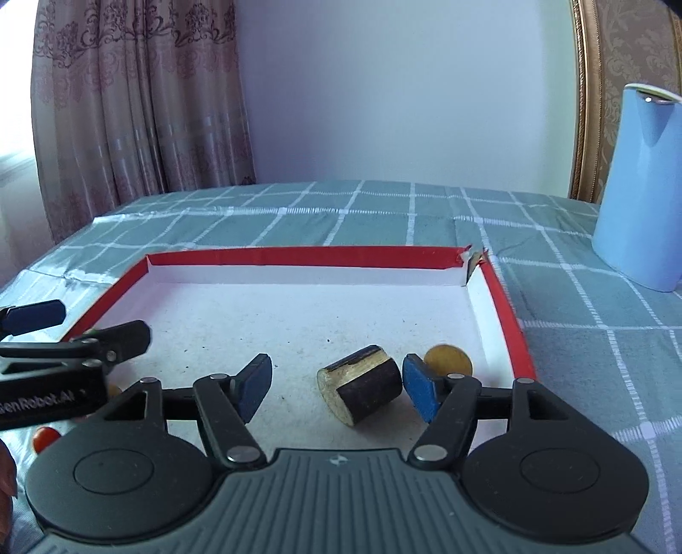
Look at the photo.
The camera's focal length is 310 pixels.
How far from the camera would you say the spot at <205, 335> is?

22.7 centimeters

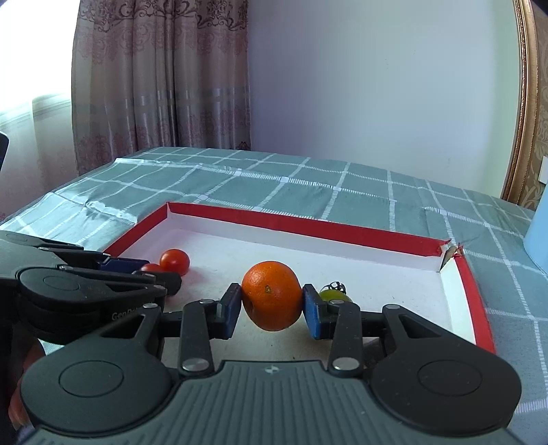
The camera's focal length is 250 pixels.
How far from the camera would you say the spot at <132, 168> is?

51.5 centimeters

